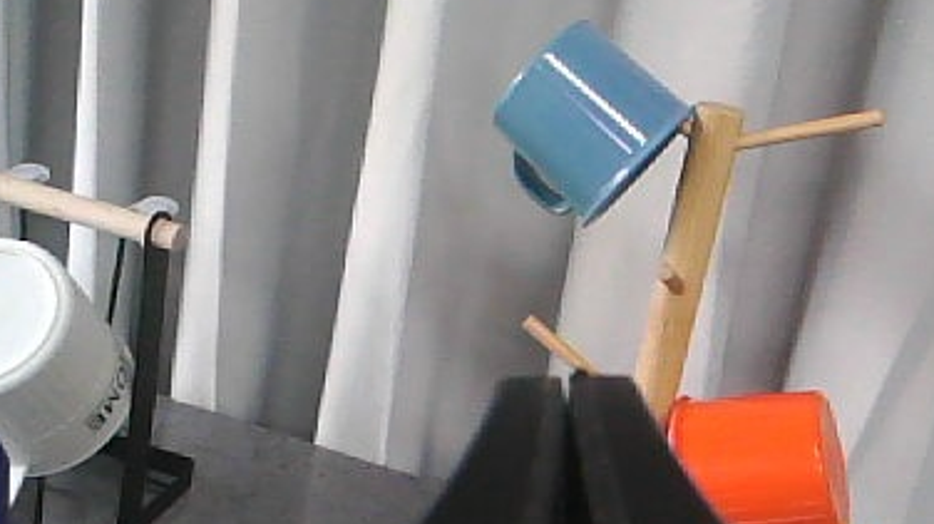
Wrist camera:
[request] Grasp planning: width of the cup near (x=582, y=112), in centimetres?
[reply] About 7.1 centimetres.
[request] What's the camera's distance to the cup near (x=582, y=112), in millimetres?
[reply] The cup near (x=582, y=112) sits about 531 millimetres away.
